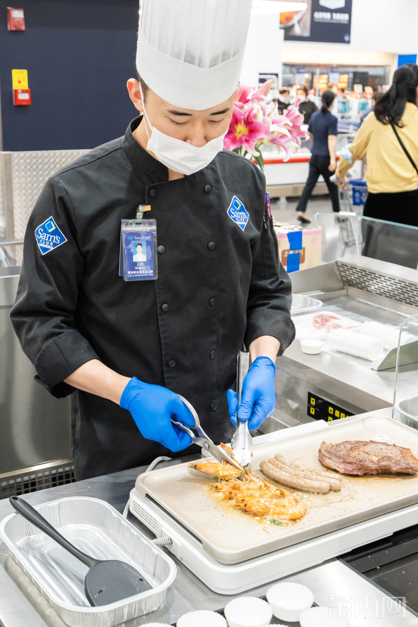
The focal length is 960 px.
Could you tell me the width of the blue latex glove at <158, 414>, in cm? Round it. About 10 centimeters.
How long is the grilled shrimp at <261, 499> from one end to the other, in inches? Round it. About 7 inches.
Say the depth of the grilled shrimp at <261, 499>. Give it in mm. About 1745 millimeters.
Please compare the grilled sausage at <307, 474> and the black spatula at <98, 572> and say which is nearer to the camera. The black spatula.
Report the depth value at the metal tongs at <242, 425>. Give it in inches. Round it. About 74 inches.
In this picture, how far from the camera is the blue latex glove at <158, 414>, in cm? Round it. About 179 centimeters.
